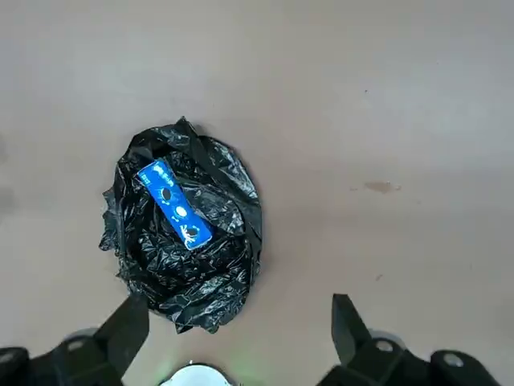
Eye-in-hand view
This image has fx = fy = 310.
If I wanted my jaws lined up with the blue packet at [193, 231], how far would I slide sideways?
Compared with the fingertips, the blue packet at [193, 231] sits off to the side by 0.120 m left.
Tell me how much farther the gripper must advance to line up with the blue packet at [193, 231].
Counting only the direction the gripper points, the blue packet at [193, 231] is ahead of the jaw tips by 0.424 m.
